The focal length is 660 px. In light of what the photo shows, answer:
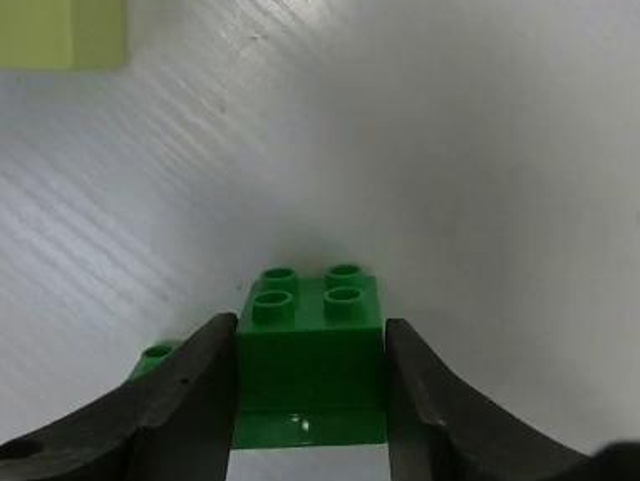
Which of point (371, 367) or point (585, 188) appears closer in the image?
point (371, 367)

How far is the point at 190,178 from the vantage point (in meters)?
0.161

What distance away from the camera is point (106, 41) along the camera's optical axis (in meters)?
0.141

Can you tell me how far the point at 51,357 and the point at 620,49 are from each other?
16.2cm

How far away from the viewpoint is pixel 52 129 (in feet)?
0.521

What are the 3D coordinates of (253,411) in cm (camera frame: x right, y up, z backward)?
(-1.4, -3.7, -14.1)

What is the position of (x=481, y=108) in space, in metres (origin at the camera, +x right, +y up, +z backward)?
(0.038, 0.031, -0.154)

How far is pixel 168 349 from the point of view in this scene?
0.553 feet

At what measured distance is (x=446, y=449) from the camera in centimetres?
7.6

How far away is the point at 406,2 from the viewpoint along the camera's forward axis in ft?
0.486

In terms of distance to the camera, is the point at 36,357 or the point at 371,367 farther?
the point at 36,357

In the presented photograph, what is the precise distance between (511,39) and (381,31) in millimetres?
30

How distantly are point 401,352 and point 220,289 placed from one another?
0.064 metres

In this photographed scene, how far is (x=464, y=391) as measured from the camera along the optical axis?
99mm

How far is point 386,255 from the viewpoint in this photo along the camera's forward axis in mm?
165

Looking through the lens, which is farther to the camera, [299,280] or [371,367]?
[299,280]

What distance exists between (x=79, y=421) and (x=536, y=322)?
0.120 m

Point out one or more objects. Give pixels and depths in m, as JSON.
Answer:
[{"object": "dark green brick", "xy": [312, 327], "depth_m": 0.137}]
